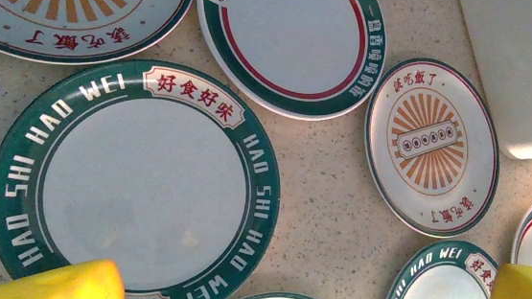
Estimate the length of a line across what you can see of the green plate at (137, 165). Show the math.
Real span ~ 17.7 cm
Edge pixels: (12, 126), (261, 254)
Span in pixels = sqrt((261 - 12)**2 + (254 - 126)**2) = 280 px
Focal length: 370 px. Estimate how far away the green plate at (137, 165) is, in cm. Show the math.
Depth = focal length * real span / span in pixels = 370 * 17.7 / 280 = 23.4 cm
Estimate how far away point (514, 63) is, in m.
0.39
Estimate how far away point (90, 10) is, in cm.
25.9
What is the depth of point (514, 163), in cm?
44.9
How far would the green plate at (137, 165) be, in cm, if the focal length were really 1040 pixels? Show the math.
Depth = focal length * real span / span in pixels = 1040 * 17.7 / 280 = 65.7 cm
